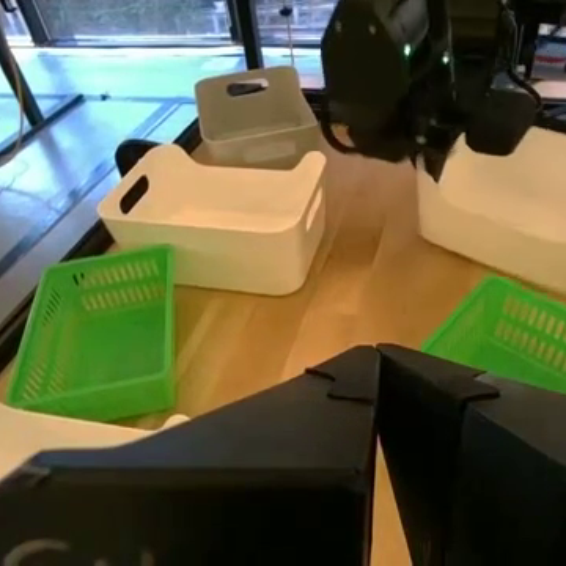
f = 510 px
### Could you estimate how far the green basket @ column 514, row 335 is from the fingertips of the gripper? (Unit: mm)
339

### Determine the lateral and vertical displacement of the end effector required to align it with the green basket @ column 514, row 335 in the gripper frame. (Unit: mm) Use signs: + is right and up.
[144, -124]

